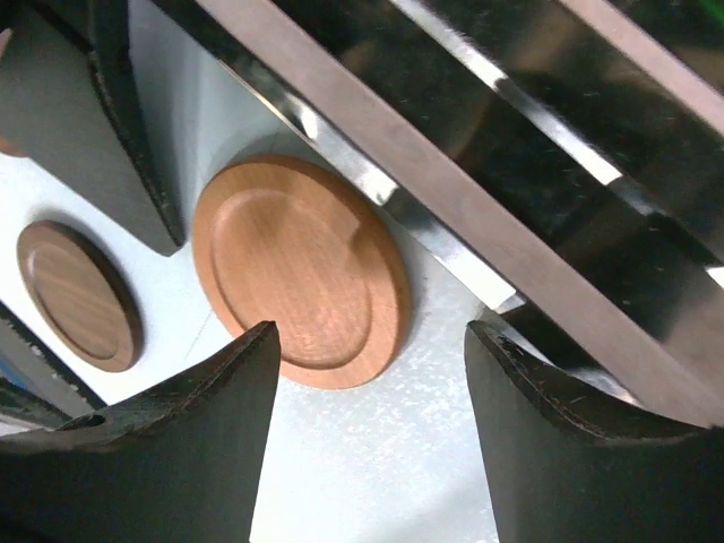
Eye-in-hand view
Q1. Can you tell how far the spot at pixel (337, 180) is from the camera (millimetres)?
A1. About 147 millimeters

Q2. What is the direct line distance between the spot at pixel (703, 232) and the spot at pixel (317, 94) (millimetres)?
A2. About 103 millimeters

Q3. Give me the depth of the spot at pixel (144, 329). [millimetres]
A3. About 250 millimeters

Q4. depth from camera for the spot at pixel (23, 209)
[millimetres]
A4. About 258 millimeters

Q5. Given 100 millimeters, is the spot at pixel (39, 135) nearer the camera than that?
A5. Nope

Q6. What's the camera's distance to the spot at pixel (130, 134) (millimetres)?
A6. About 157 millimeters

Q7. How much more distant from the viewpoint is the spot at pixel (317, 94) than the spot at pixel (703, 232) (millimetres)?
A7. About 31 millimeters

